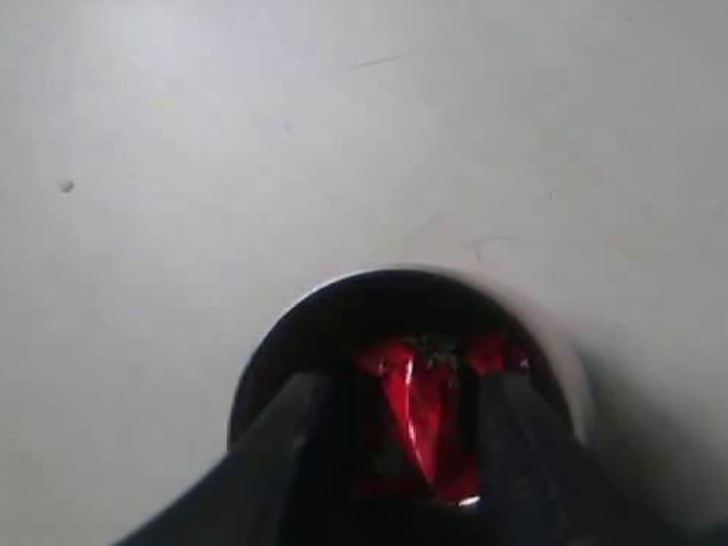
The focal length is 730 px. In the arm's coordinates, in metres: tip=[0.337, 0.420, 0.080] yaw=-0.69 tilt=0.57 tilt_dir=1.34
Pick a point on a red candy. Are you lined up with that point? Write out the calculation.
Red candy: at (427, 410)
Going straight down, the gripper lands at: (455, 404)
Error right in the image ≈ -0.006 m
Error up in the image ≈ -0.001 m
Image right, in the arm's axes = (cos(yaw), sin(yaw)) = (cos(-0.69), sin(-0.69)) = (0.771, -0.637)
Image up, in the arm's axes = (-sin(yaw), cos(yaw)) = (0.637, 0.771)
Move = error right · image right + error up · image up = -0.006 · (0.771, -0.637) + (-0.001) · (0.637, 0.771) = (-0.005, 0.003) m
Goal = tip + move = (0.337, 0.420) + (-0.005, 0.003) = (0.332, 0.423) m
Length of the move = √((-0.005)² + 0.003²) = 0.006 m
Lined up (within 0.02 m)? 0.006 < 0.02, so yes
